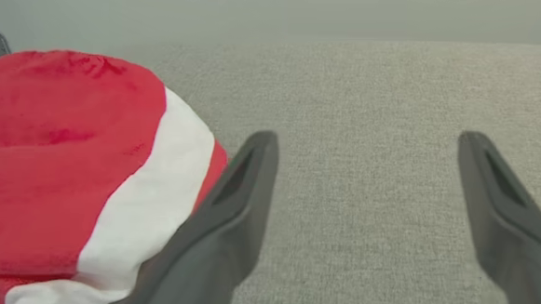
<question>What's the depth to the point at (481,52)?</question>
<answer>approximately 39.0 cm</answer>
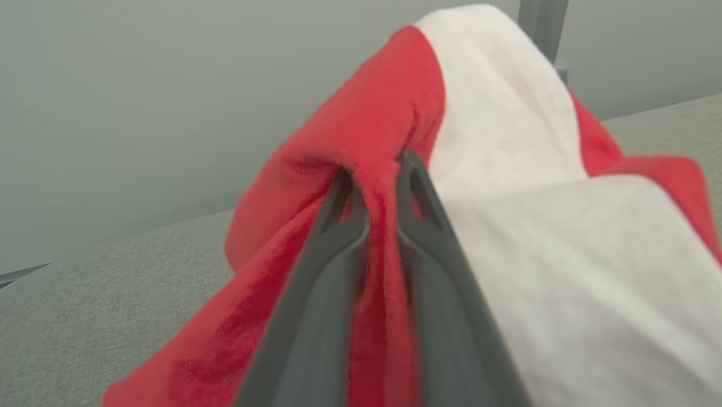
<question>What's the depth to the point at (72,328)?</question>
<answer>approximately 31.5 cm</answer>
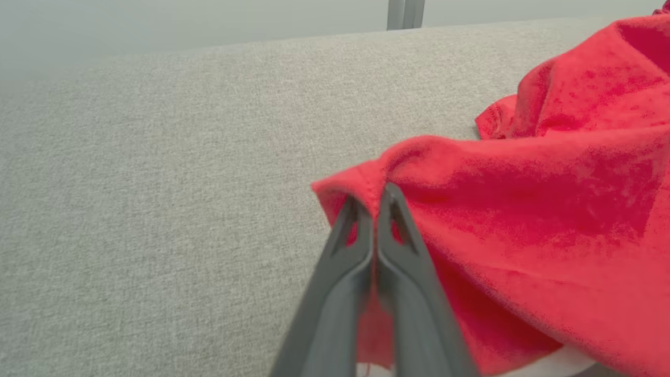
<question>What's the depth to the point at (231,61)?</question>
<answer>approximately 36.8 cm</answer>
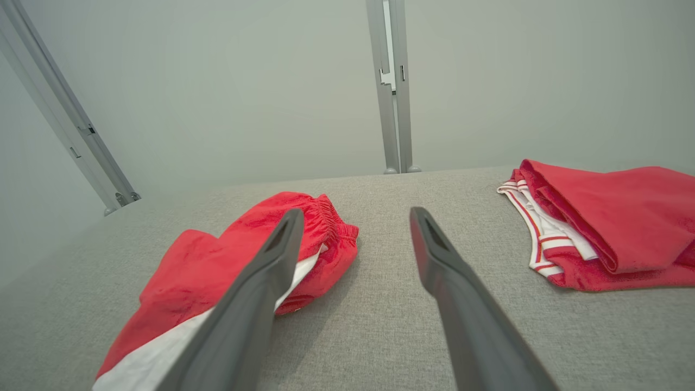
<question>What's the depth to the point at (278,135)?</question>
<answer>approximately 77.0 cm</answer>
